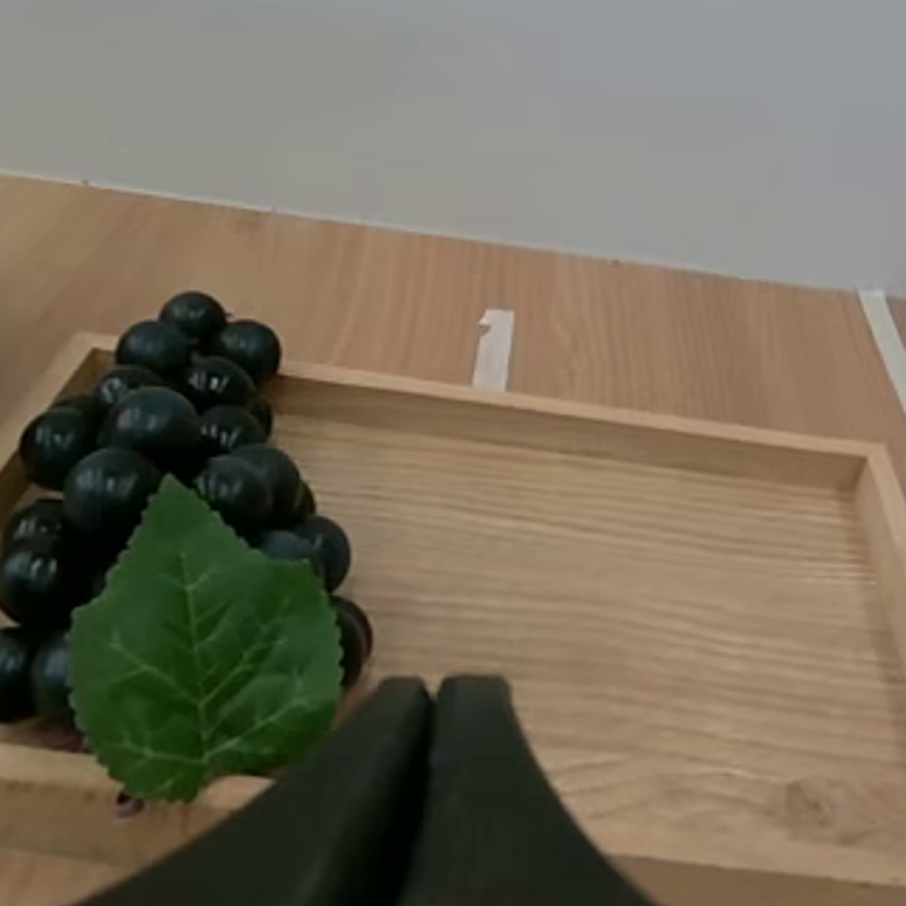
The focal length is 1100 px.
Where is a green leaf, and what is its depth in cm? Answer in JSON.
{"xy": [207, 639], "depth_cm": 21.9}
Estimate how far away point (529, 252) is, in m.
0.481
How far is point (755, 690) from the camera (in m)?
0.283
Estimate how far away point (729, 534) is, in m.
0.331
